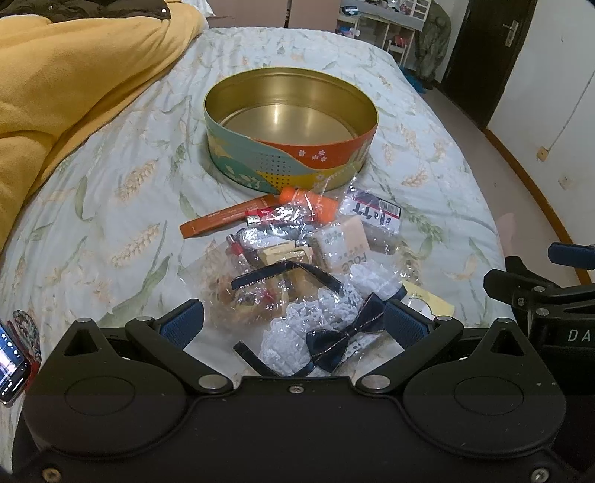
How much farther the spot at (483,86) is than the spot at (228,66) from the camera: 109.2 cm.
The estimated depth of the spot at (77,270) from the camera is 25.8 cm.
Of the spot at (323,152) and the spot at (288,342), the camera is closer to the spot at (288,342).
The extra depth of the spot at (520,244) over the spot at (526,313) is 102.3 cm.
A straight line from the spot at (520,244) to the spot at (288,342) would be 152.6 cm long.
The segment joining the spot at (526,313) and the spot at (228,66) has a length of 75.6 cm.
